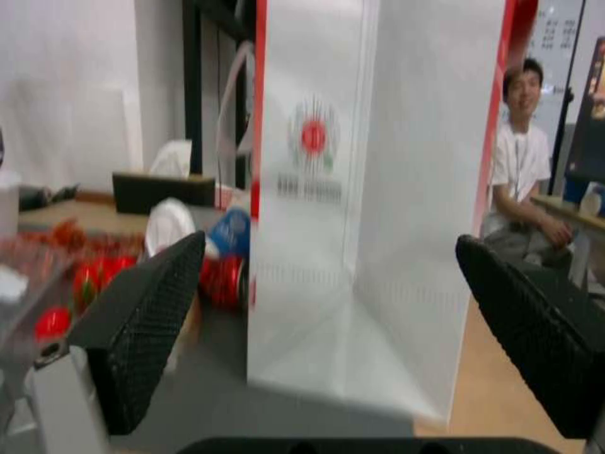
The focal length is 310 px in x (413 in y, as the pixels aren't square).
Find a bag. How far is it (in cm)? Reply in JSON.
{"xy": [375, 90], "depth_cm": 24.2}
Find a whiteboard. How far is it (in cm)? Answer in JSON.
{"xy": [555, 29], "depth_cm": 210.5}
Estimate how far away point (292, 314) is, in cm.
27.8
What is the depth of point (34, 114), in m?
0.84
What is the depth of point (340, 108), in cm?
24.5
